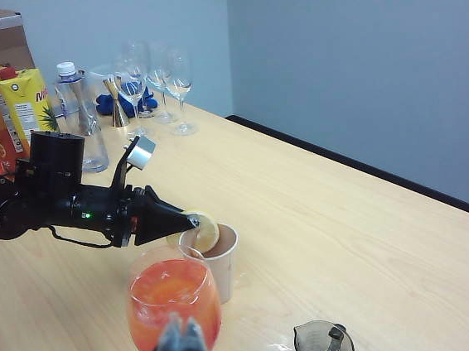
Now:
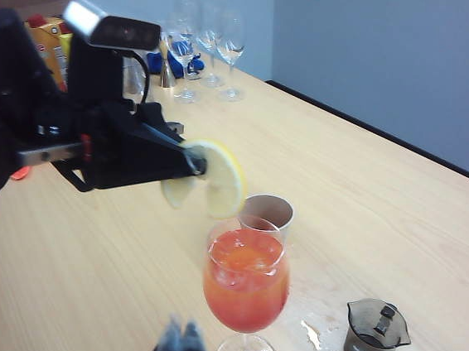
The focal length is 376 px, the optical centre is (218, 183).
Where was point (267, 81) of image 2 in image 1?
[226, 116]
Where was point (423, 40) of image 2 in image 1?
[368, 68]
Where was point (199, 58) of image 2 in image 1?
[152, 97]
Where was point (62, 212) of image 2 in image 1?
[4, 262]
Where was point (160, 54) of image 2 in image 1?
[111, 95]
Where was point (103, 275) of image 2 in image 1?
[44, 325]
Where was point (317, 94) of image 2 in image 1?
[278, 125]
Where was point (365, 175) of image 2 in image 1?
[315, 197]
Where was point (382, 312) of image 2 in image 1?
[330, 334]
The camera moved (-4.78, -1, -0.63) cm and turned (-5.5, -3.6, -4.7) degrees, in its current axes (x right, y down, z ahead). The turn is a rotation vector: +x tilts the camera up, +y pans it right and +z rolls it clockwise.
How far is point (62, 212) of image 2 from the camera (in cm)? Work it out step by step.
In image 1: (4, 262)
Lens distortion: small
Without the rotation = (4, 262) rotated by (5.5, 3.6, 4.7) degrees = (33, 207)
Parallax in x = 33 - 62 = -29 px
Pixels from centre = 33 - 218 = -185 px
Depth = (focal length · move right - pixels from centre · move ahead) / parallax = (376 · (-4.78) - (-185) · (-0.63)) / (-29) = (-1797.28 - 116.55) / (-29) = -1913.83 / (-29) = 66.0 cm
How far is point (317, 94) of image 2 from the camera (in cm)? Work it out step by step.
In image 1: (278, 125)
Lens distortion: small
Without the rotation = (278, 125) rotated by (5.5, 3.6, 4.7) degrees = (310, 93)
Parallax in x = 310 - 317 = -7 px, too small to triangulate
Estimated depth ≈ 252.9 cm
